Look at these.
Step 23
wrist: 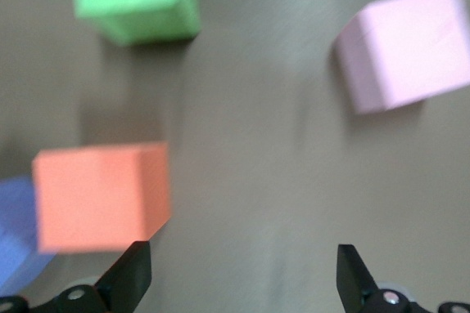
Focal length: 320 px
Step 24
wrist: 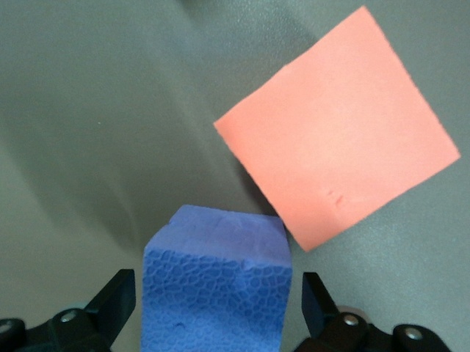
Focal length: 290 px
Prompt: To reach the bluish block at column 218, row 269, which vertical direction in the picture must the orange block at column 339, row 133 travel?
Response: Down

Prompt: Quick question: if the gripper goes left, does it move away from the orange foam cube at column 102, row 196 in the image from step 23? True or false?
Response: False

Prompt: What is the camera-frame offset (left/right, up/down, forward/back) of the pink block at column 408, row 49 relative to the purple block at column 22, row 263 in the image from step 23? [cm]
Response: Right 23.8 centimeters, up 13.2 centimeters, back 0.1 centimeters

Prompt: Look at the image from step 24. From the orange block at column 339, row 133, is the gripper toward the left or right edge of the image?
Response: Left

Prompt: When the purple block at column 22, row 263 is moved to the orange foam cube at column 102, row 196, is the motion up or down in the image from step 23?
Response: Up

